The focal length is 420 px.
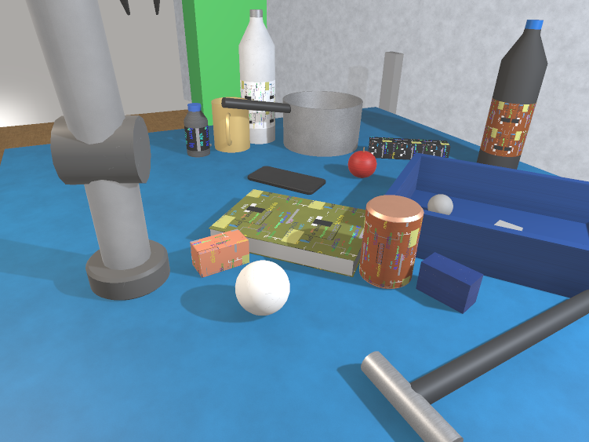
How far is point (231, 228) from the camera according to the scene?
0.648m

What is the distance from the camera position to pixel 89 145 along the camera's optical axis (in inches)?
17.81

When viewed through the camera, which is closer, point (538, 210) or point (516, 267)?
point (516, 267)

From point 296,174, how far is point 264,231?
0.282m

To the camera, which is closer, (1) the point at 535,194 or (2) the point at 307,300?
(2) the point at 307,300

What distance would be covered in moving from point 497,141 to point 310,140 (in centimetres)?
41.6

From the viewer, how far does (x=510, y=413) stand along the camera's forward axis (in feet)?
1.324

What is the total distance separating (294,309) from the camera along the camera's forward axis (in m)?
0.529

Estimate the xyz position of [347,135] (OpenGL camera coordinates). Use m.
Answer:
(0.127, 0.206, -1.010)

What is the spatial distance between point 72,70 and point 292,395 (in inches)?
15.05

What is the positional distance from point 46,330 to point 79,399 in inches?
4.83

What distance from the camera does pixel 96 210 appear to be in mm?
500

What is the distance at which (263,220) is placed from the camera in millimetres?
674

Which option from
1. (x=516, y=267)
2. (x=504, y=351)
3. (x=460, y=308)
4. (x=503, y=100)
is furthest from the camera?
(x=503, y=100)

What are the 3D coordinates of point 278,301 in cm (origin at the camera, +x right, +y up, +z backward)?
(-1.9, -9.4, -49.0)

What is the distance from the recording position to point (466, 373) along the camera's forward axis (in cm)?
41.8

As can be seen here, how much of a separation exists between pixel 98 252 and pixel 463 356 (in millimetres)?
473

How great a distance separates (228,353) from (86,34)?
0.350 meters

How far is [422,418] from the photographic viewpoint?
1.215ft

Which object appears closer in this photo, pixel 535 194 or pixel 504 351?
pixel 504 351

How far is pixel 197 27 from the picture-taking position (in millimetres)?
2175

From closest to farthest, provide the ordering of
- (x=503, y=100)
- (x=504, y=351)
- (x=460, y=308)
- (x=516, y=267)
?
(x=504, y=351)
(x=460, y=308)
(x=516, y=267)
(x=503, y=100)

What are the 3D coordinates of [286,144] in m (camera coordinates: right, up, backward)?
(-0.020, 0.195, -1.062)
